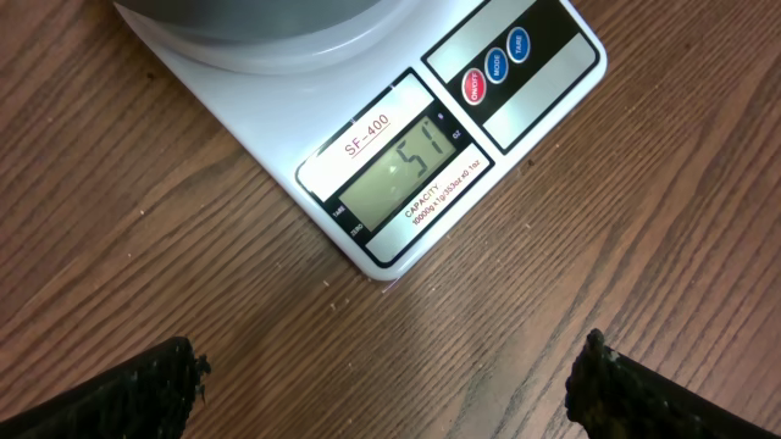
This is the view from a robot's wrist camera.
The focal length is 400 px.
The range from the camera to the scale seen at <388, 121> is 6.5 in.
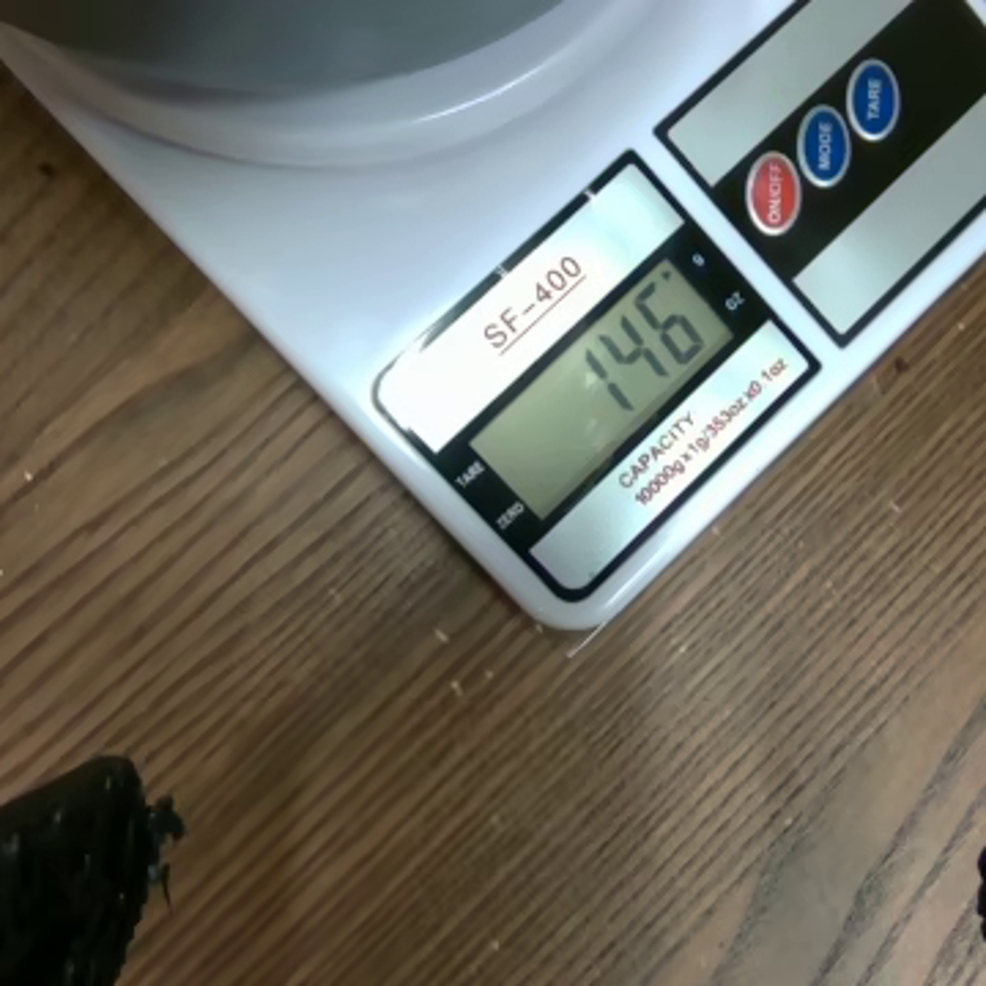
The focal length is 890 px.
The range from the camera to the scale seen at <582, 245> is 6.5 in.
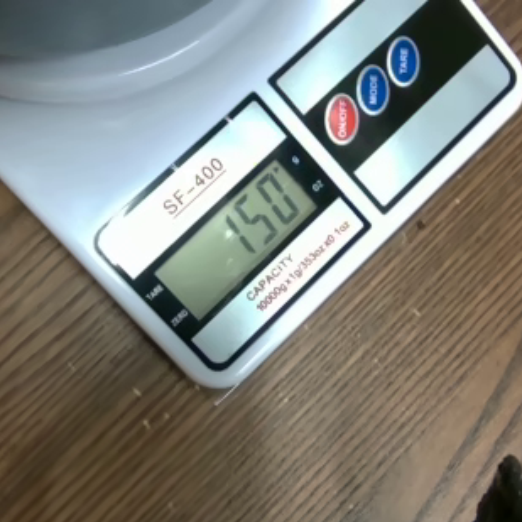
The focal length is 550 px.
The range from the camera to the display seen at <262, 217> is 6.6 in.
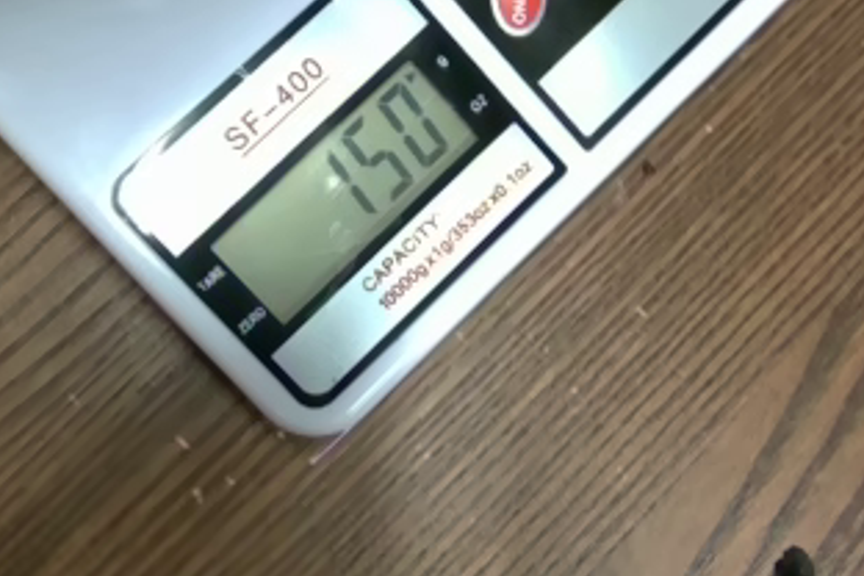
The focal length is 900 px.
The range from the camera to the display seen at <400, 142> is 6.6 in.
